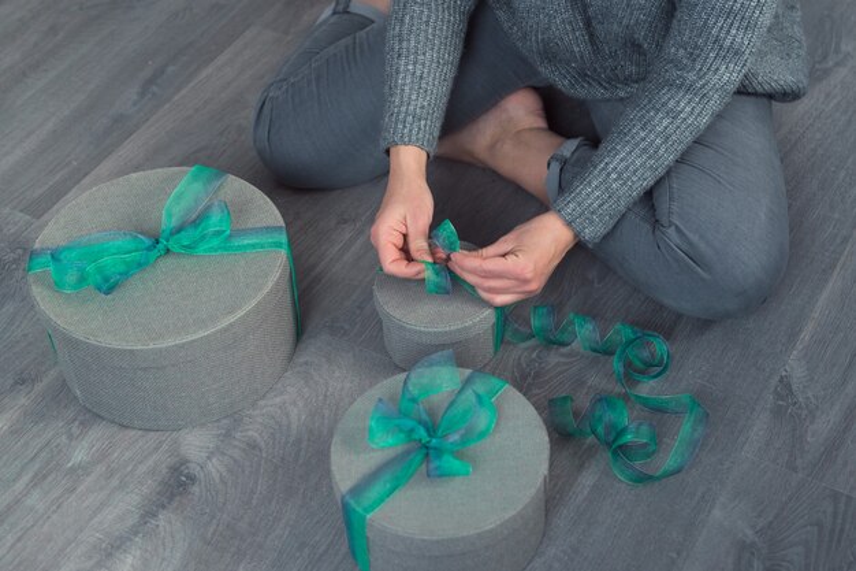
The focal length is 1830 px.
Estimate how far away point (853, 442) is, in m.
1.735
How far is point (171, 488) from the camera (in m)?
1.721
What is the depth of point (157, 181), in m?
1.815
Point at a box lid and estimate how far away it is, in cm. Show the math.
Position in the image: (163, 282)
Edge pixels: (32, 285), (281, 252)
Size in the image = sqrt((281 - 32)^2 + (285 - 252)^2) = 251 px
Physical size: about 23.5 cm
Distance = focal length * physical size / size in the image = 1830 * 23.5 / 251 = 171.3 cm
